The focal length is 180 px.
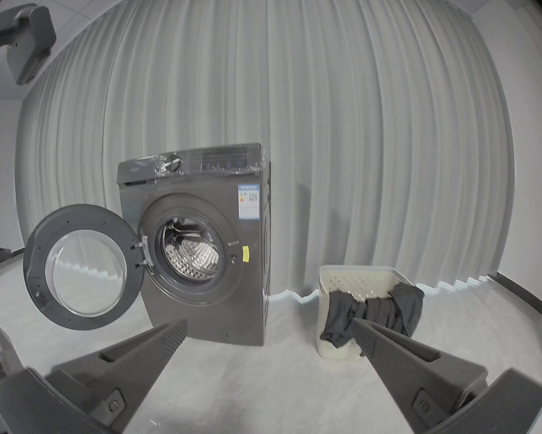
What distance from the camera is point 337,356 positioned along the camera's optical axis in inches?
23.12

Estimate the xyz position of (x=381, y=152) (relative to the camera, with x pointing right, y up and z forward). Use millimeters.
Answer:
(618, 372, 873)

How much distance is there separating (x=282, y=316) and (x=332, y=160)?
934 mm

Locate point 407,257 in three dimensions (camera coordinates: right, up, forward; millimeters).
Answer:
(909, -250, 972)

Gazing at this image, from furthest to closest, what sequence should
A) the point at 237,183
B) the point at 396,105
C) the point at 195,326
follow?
the point at 396,105
the point at 195,326
the point at 237,183

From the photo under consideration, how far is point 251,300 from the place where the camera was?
621 mm

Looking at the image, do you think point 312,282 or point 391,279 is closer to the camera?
point 391,279

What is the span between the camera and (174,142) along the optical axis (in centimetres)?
95.4

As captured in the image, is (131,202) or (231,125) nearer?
(131,202)

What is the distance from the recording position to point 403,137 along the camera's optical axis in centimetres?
86.1

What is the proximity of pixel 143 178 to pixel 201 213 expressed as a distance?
266 mm

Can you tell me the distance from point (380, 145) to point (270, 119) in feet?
2.040

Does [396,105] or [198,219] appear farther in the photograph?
[396,105]

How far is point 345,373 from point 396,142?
122.6 centimetres

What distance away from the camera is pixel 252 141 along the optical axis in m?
0.962

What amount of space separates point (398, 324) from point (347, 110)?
1.027 m

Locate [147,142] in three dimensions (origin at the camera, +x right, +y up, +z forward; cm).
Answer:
(-78.2, 49.2, 94.0)

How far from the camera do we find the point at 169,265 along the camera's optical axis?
68.7 cm

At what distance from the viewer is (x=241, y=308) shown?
0.631 meters

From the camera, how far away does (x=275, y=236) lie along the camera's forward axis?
1.000m

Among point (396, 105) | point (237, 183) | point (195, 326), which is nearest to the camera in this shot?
point (237, 183)

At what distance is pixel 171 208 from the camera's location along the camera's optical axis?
58.2 cm

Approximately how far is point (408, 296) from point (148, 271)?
102.0 cm
